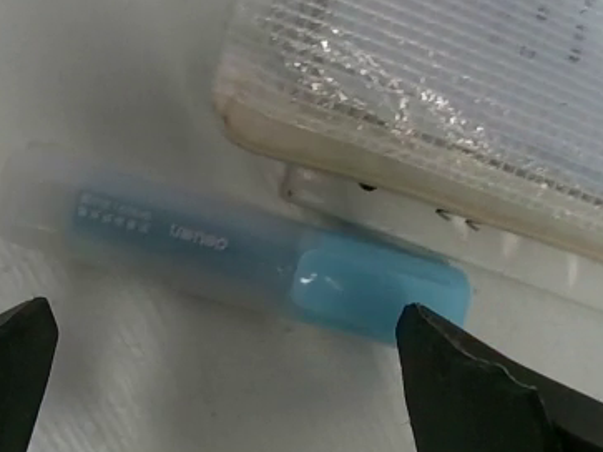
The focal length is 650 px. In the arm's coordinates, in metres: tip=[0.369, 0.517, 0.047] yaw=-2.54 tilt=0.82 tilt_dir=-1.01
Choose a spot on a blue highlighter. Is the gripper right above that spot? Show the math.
Blue highlighter: pixel (220, 245)
Going straight down, the gripper lands at: (223, 307)
Error right in the image ~ -0.001 m
Error up in the image ~ 0.016 m
Image right, in the arm's axes = (cos(yaw), sin(yaw)) = (cos(-2.54), sin(-2.54)) = (-0.824, -0.566)
Image up, in the arm's axes = (-sin(yaw), cos(yaw)) = (0.566, -0.824)
Move = error right * image right + error up * image up = -0.001 * (-0.824, -0.566) + 0.016 * (0.566, -0.824) = (0.010, -0.013) m
Target = tip + move = (0.369, 0.517) + (0.010, -0.013) = (0.379, 0.504) m
Distance to move = sqrt(0.010**2 + (-0.013)**2) = 0.016 m
Lined up (within 0.02 m)? 0.016 < 0.02, so yes
